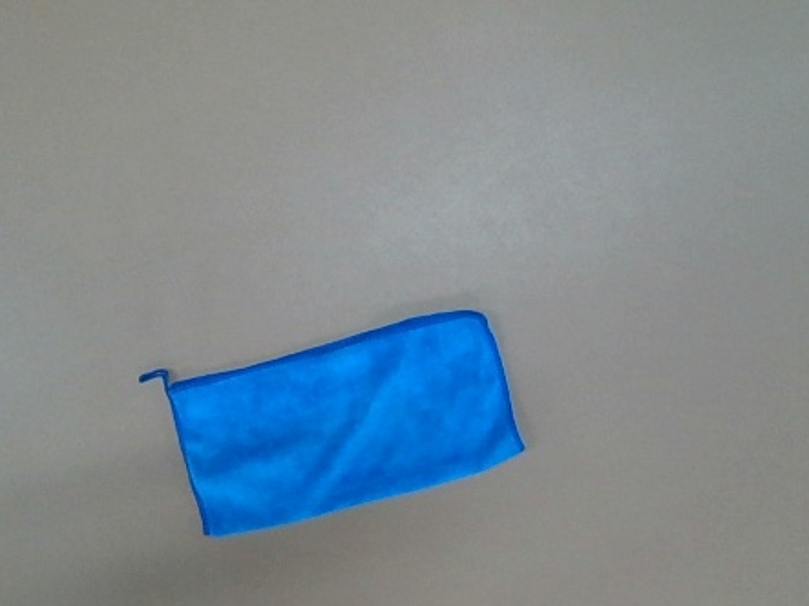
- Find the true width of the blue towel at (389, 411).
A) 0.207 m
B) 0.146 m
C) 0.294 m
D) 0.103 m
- B)
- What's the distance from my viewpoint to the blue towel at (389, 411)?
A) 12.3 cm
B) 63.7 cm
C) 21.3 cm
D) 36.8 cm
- B)
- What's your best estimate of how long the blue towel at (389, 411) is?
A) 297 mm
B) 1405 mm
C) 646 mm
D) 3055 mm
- A)
